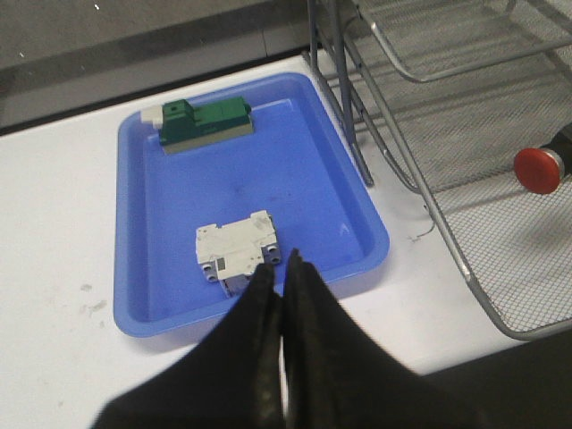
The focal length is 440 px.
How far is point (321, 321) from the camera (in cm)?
8.1
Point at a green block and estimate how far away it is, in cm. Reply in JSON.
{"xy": [191, 127], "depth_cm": 53.9}
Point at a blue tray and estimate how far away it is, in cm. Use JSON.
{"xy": [290, 169], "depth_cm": 51.0}
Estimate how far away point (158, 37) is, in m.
0.60
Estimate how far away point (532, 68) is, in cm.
54.8
